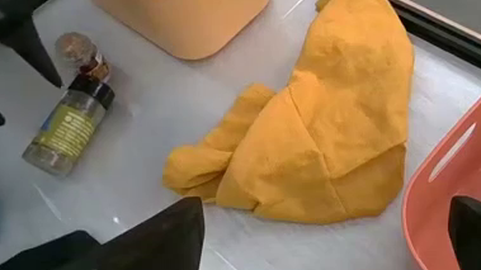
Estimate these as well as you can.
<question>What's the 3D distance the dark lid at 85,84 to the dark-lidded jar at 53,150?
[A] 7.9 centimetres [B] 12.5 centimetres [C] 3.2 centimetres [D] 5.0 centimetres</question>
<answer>[A] 7.9 centimetres</answer>
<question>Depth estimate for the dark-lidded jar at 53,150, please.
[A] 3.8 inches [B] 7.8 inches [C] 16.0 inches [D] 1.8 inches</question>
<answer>[C] 16.0 inches</answer>
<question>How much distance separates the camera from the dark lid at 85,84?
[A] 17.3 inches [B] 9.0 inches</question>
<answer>[A] 17.3 inches</answer>
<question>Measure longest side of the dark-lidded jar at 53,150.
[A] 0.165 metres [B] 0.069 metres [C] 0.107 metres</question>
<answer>[C] 0.107 metres</answer>
